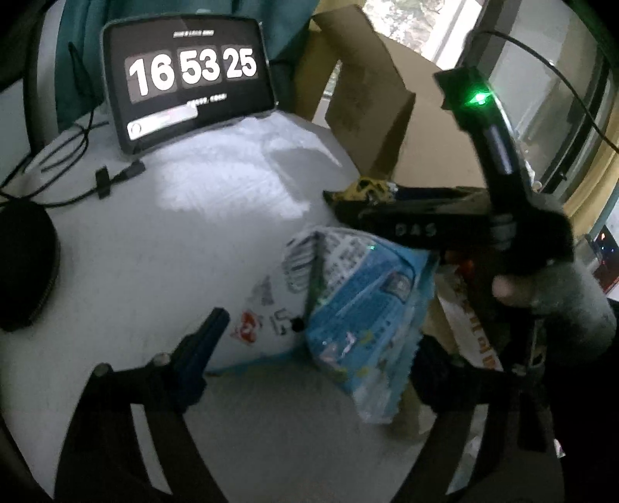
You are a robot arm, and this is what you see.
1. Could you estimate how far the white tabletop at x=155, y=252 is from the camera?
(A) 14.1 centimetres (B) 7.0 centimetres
A
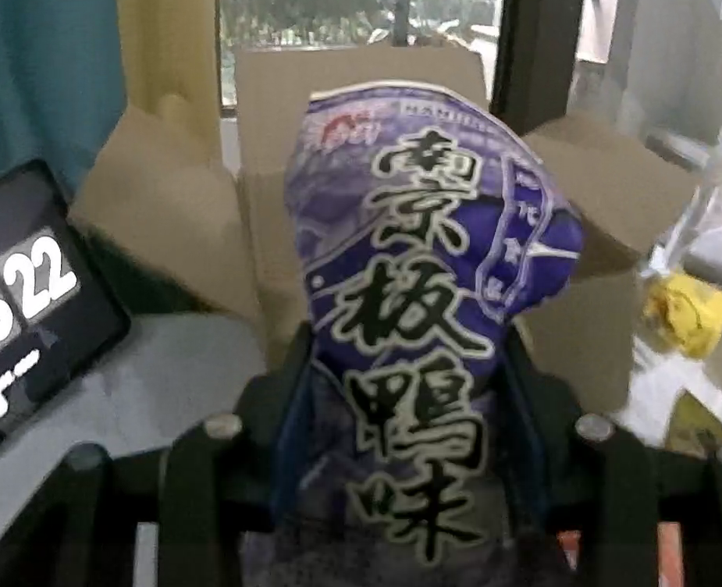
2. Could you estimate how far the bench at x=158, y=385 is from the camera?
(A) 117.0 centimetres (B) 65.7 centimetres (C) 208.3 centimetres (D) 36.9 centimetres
D
